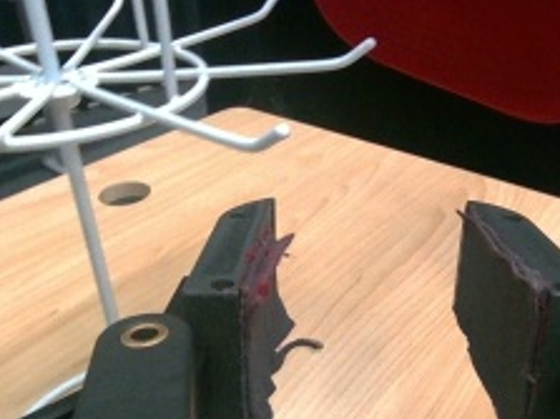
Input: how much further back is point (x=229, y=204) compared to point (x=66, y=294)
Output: 11.1 centimeters
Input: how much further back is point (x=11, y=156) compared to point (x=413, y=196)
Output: 150.5 centimeters
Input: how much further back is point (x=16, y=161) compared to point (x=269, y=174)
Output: 141.7 centimeters
